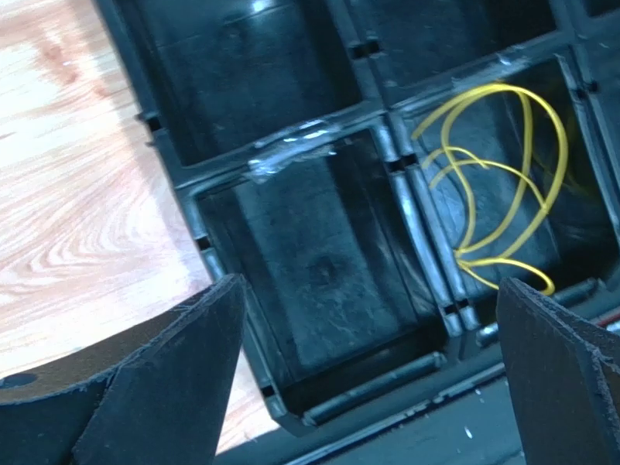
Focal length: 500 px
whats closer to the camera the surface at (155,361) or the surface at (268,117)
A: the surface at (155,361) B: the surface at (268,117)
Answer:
A: the surface at (155,361)
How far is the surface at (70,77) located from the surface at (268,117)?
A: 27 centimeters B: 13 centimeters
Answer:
B: 13 centimeters
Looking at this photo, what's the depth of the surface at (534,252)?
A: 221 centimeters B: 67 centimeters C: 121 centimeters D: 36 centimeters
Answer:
D: 36 centimeters
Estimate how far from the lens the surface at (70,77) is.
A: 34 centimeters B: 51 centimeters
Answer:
A: 34 centimeters
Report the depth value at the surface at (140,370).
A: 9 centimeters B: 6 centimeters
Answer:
A: 9 centimeters
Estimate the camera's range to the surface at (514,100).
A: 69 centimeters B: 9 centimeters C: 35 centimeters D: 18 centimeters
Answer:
C: 35 centimeters
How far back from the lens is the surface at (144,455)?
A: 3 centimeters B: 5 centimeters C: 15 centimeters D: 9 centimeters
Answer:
D: 9 centimeters
